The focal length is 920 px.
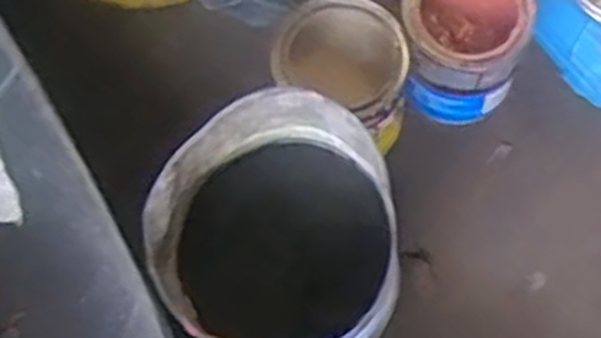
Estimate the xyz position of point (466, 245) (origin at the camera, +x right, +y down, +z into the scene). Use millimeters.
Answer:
(137, 63, 750)

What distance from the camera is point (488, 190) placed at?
2.515 ft

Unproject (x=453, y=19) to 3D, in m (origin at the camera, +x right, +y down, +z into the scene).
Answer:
(0.123, -0.120, 0.734)

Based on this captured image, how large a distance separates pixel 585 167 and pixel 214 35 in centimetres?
34.8

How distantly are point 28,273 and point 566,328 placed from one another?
429 millimetres

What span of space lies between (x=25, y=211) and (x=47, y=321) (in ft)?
0.284

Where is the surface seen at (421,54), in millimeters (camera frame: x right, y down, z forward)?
(94, -89, 714)

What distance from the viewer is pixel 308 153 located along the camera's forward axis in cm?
70.7

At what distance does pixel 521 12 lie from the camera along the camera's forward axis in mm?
687

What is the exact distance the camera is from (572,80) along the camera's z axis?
0.750 metres

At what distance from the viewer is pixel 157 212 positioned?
0.591 meters

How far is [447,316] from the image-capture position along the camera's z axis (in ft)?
2.409

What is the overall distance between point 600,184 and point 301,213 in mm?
260

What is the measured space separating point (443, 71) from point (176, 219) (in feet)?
0.799

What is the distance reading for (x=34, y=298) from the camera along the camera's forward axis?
0.748m

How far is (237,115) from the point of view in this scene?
61.1cm

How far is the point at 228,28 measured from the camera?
84.4 centimetres
